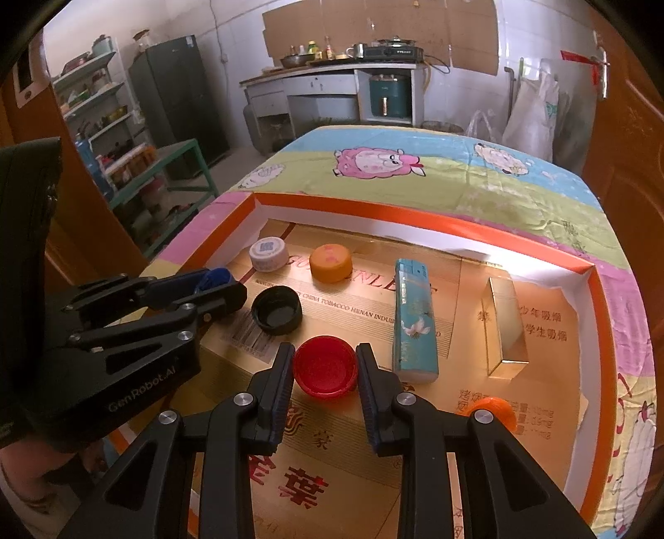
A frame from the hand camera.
Would you say the cartoon-print cloth @ (498, 186) is behind the red cap @ (326, 368), depth-wise, from the camera's view? (Y/N)
Y
Check: the teal lighter @ (415, 319) nearer than 0.2 m to camera? (Y/N)
Y
What's the depth of the blue cap @ (213, 279) in this frame (metres)?
I'd estimate 0.16 m.
which one is more distant the gold box @ (506, 327) or the yellow-orange cap @ (330, 262)
It's the yellow-orange cap.
From the camera, how far is the black cap @ (277, 310) (metres)?
Somewhere near 0.16 m.
How far off is the blue cap @ (213, 279) from the yellow-orange cap @ (330, 262) (metres)?
I get 0.08 m.
How far back is the white cap @ (269, 253) relative to the surface at (158, 327), as seen by the camera (metres)?
Around 0.09 m deeper.
I need to know: is the surface at (191, 321) over 0.26 m from the camera? (Y/N)
N
